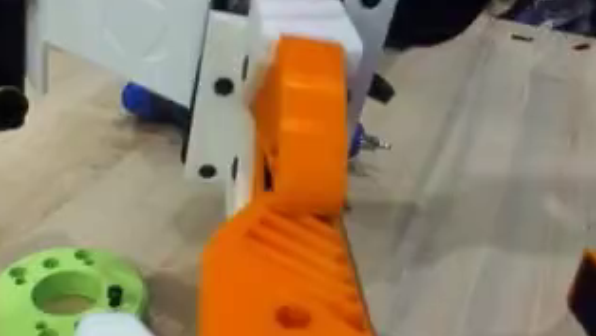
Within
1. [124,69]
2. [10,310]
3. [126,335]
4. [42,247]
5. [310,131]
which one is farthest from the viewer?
[42,247]

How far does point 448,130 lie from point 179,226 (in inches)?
11.53

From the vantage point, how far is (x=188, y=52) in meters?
0.290

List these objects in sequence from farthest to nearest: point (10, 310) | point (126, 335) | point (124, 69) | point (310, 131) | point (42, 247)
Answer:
point (42, 247) > point (10, 310) > point (124, 69) > point (310, 131) > point (126, 335)

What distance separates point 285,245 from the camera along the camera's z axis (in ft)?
0.575

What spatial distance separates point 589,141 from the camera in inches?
26.15

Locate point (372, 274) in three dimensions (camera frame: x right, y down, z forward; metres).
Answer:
(0.049, 0.070, 0.453)

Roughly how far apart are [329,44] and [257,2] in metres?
0.038

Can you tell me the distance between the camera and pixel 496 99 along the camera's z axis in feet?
2.376

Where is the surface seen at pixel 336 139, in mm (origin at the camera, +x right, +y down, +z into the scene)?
(10, -7, 188)

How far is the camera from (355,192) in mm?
541

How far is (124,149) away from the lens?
1.836 ft

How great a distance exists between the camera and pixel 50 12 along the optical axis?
316 mm

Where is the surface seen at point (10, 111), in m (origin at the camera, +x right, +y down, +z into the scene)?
(-0.142, -0.028, 0.339)

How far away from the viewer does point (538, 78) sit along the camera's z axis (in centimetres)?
78.8

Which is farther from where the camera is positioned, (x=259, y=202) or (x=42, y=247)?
(x=42, y=247)

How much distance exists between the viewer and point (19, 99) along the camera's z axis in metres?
0.338

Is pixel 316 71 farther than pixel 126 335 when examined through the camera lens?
Yes

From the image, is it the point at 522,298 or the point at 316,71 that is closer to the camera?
the point at 316,71

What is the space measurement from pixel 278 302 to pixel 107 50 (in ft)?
0.625

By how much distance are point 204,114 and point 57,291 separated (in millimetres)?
178

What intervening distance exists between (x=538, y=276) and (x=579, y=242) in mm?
64

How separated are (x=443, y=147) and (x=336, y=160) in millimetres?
453
